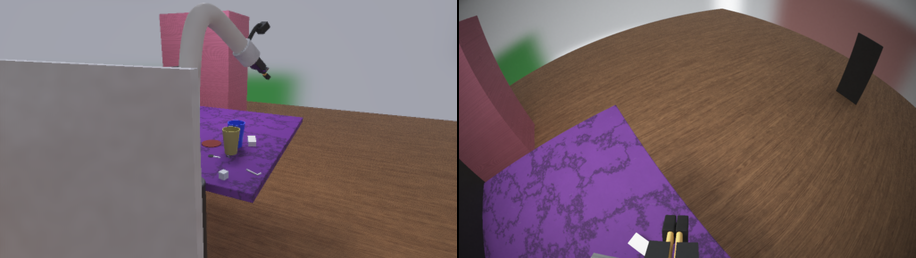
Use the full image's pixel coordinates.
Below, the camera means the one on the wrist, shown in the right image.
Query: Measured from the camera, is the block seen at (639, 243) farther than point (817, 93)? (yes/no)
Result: no
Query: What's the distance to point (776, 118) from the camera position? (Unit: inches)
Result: 66.6 inches
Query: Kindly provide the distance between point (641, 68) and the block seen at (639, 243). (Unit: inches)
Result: 95.2 inches
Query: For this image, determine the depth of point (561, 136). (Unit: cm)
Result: 63.4 centimetres
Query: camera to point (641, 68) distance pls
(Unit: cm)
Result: 246.2 centimetres
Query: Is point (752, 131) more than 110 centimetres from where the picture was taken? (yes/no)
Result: yes
